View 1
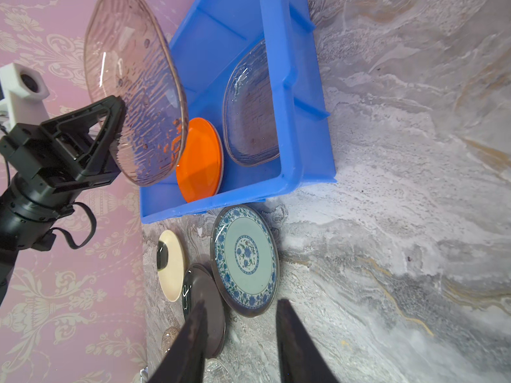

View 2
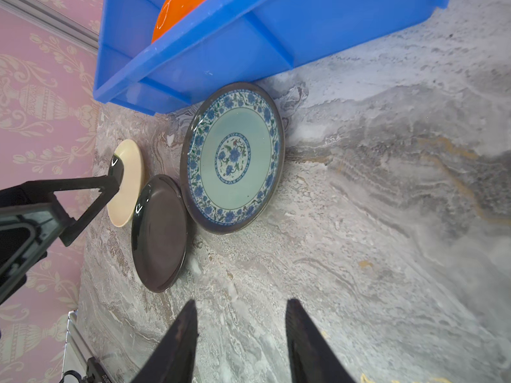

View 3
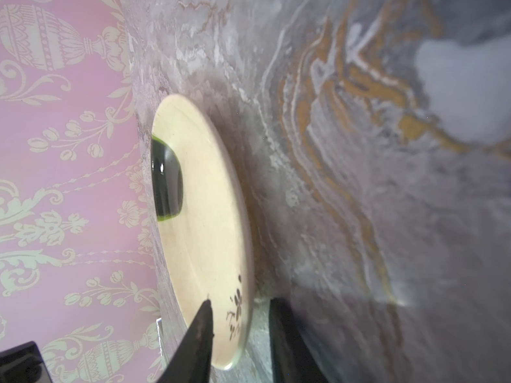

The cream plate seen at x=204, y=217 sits 143 mm from the camera.
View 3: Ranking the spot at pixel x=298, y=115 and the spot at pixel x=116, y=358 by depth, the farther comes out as the spot at pixel x=116, y=358.
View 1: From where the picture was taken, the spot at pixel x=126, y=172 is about 224 mm away.
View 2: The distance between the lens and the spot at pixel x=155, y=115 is 368 mm.
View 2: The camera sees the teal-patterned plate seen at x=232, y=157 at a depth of 245 mm.
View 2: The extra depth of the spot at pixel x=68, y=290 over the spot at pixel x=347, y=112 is 394 mm.
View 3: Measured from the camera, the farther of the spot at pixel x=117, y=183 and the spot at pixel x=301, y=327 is the spot at pixel x=117, y=183.
